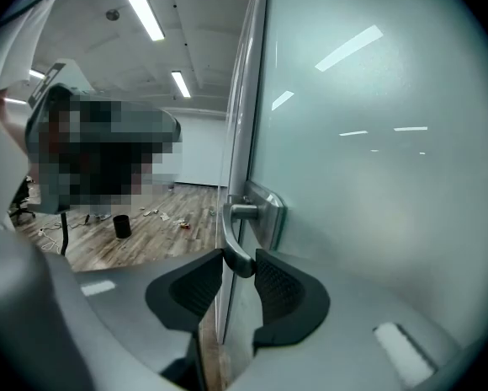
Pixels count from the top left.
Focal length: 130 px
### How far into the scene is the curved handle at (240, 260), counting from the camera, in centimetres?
10.0 centimetres

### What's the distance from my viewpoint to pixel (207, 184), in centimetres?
408.8 centimetres

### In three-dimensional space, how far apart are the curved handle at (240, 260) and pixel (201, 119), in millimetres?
4314 millimetres

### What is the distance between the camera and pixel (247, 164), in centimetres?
28.7 centimetres

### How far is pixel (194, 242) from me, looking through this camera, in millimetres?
1589 millimetres

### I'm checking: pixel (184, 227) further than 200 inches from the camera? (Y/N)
N

